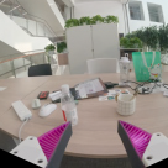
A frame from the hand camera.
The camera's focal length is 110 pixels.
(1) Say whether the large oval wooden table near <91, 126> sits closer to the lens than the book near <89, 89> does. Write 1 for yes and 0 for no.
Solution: 1
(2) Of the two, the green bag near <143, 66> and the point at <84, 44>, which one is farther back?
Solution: the point at <84, 44>
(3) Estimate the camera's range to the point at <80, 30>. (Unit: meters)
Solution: 2.943 meters
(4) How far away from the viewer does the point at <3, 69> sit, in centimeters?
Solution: 330.2 centimeters
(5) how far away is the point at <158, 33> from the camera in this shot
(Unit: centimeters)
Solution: 289.4 centimeters
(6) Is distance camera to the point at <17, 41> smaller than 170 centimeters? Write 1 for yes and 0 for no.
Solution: 0
